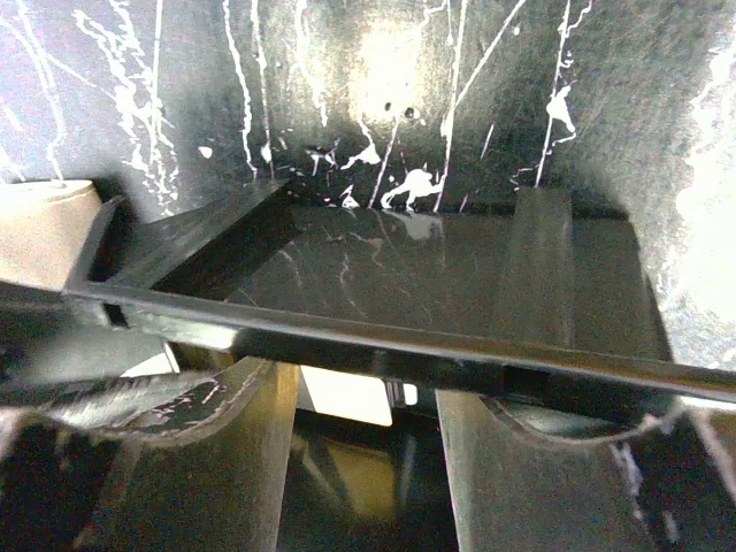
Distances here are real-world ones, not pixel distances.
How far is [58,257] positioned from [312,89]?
14.3 centimetres

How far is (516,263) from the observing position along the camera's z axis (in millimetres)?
103

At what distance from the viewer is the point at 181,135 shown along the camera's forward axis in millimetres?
169

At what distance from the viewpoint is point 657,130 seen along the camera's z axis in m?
0.12

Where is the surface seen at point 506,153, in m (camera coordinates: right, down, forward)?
(0.039, -0.037, 0.132)

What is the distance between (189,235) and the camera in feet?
0.40

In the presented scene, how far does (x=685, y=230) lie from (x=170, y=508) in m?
0.14

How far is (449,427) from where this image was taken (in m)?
0.12

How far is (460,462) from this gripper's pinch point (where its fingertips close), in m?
0.05

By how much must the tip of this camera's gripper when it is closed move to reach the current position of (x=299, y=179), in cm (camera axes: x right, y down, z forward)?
(-2.4, -5.6, 1.2)

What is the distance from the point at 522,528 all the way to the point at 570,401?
0.02 m

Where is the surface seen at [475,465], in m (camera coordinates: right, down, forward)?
(0.021, 0.038, 0.091)

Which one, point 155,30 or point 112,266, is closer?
point 112,266

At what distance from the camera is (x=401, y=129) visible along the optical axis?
0.455 feet

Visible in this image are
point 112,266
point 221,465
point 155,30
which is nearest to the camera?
point 221,465

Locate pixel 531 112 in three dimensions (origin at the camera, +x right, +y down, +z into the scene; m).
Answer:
(0.044, -0.046, 0.123)

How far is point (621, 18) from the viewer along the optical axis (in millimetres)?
105

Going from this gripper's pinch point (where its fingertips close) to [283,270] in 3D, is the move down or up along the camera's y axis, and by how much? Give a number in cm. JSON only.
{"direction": "up", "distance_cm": 2.2}

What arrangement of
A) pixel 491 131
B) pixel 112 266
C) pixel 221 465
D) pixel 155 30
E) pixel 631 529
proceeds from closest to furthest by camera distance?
pixel 631 529 → pixel 221 465 → pixel 112 266 → pixel 491 131 → pixel 155 30

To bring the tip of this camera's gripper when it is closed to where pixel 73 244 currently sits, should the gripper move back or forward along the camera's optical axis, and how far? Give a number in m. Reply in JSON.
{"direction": "forward", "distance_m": 0.048}

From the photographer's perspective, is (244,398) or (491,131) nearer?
(244,398)

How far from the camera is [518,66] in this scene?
0.12m

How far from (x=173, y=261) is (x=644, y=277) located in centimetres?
11.2

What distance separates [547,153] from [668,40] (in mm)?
36

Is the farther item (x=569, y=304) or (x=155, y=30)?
(x=155, y=30)

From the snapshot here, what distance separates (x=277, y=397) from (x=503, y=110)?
98 millimetres

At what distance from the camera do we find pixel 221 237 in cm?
12.1
